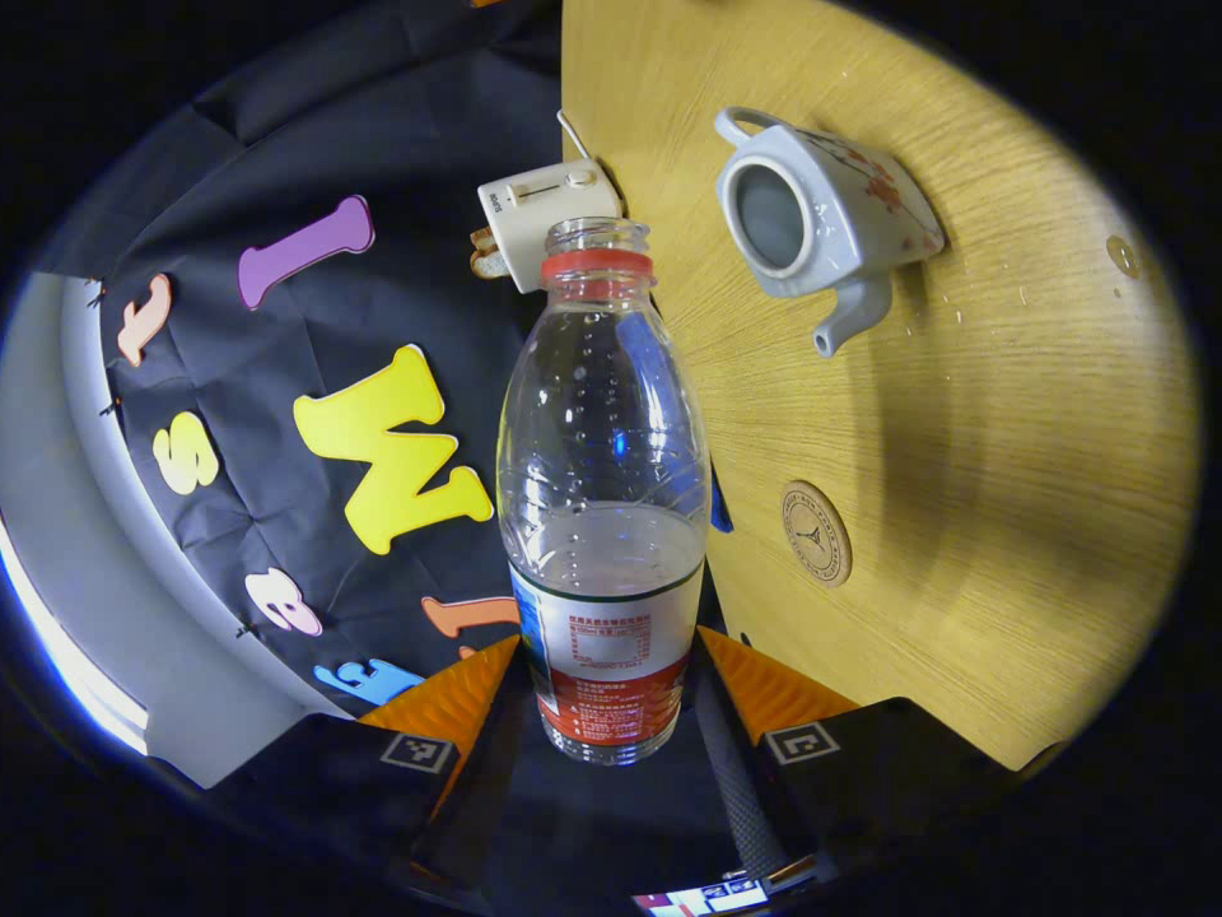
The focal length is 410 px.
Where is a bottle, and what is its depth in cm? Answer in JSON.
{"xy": [598, 454], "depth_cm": 9.6}
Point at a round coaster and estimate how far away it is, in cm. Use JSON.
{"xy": [814, 530], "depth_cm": 29.7}
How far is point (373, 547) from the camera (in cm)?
62.8
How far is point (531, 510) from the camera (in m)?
0.102
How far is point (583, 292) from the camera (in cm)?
9.8
